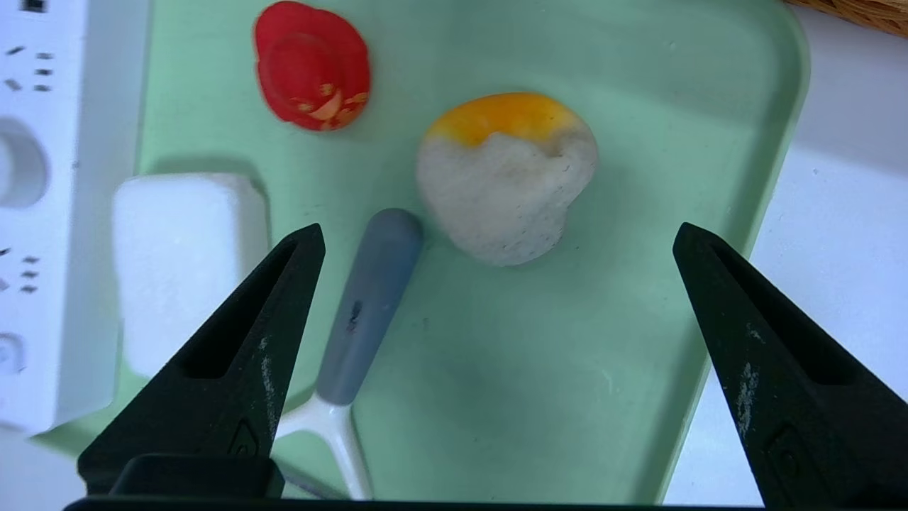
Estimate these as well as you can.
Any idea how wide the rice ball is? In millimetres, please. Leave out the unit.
56
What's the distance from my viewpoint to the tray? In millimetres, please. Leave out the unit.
185
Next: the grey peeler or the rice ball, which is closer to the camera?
rice ball
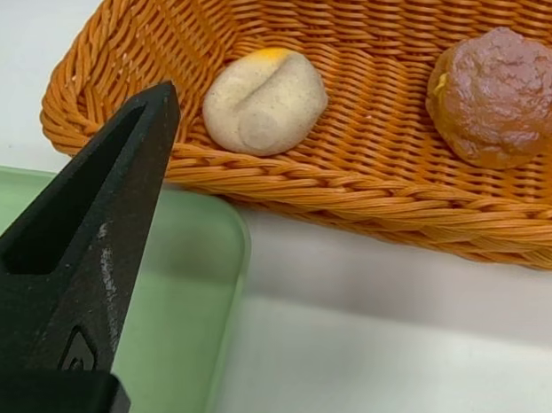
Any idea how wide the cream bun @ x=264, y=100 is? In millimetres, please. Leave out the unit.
67
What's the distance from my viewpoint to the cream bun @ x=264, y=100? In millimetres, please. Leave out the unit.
300
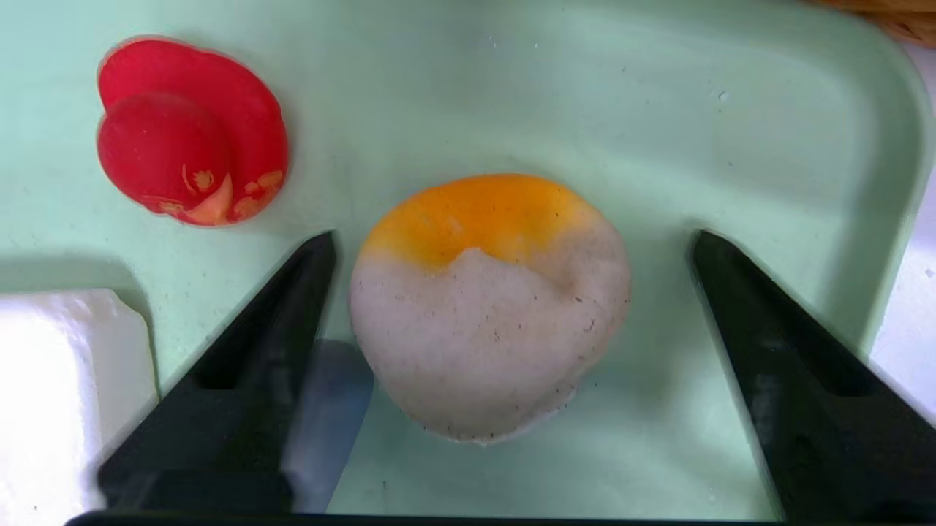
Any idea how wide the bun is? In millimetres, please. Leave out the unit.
58
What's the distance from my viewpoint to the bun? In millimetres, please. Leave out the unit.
96
